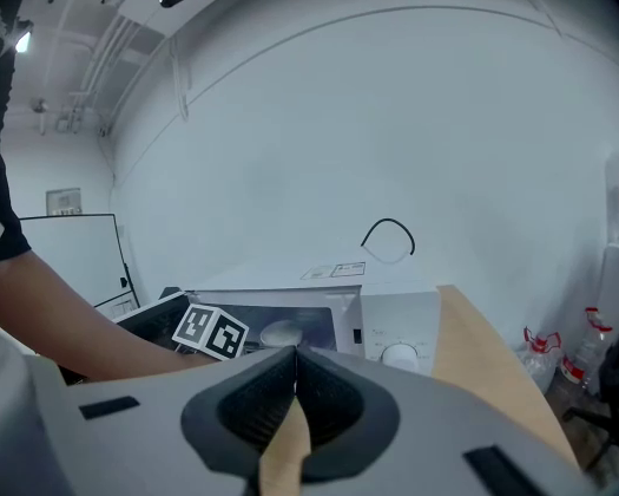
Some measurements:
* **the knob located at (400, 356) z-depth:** 15.2 cm
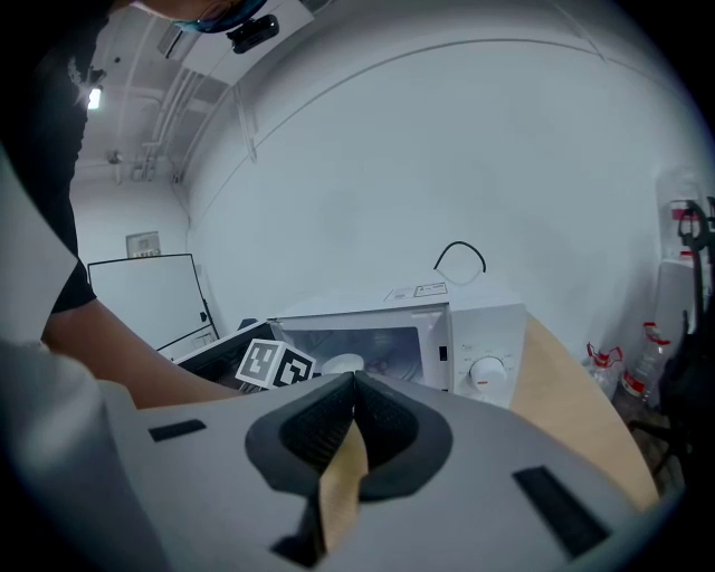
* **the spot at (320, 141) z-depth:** 71.3 cm
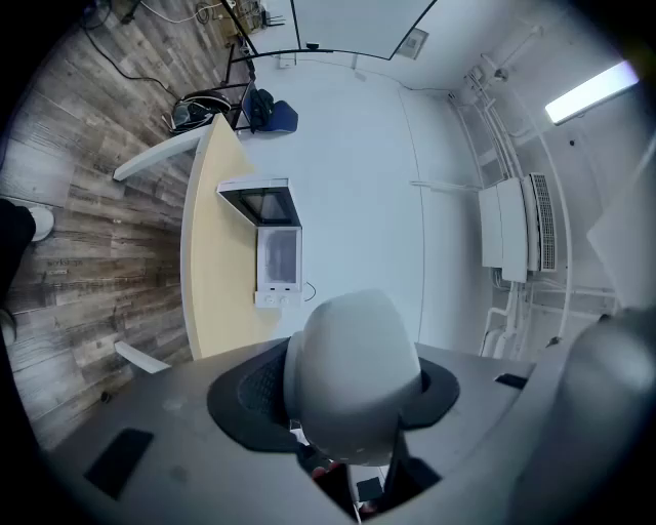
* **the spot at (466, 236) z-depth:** 139.6 cm
